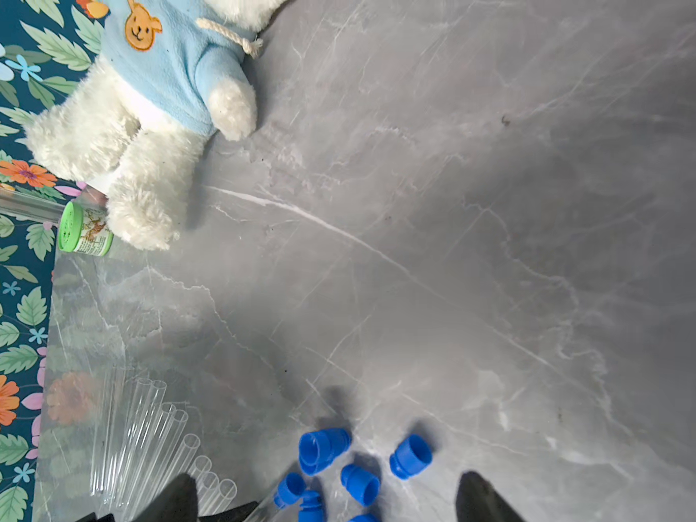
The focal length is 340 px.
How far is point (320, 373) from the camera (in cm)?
22.9
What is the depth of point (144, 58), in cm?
28.5
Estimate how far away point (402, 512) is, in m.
0.182
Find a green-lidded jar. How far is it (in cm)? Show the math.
Position in the image: (86, 236)
Edge pixels: (59, 224), (112, 238)
Span in pixels = √((112 - 59)² + (238 - 224)²) = 55 px
Physical span ≈ 7.7 cm
Depth = focal length × physical span / span in pixels = 340 × 7.7 / 55 = 47.6 cm
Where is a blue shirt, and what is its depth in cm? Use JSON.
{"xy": [187, 58], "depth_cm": 28.4}
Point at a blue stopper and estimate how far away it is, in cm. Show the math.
Position in the image: (411, 458)
Edge pixels: (393, 473), (427, 444)
Span in pixels = √((427 - 393)² + (473 - 444)²) = 45 px
Physical span ≈ 2.3 cm
Depth = focal length × physical span / span in pixels = 340 × 2.3 / 45 = 17.4 cm
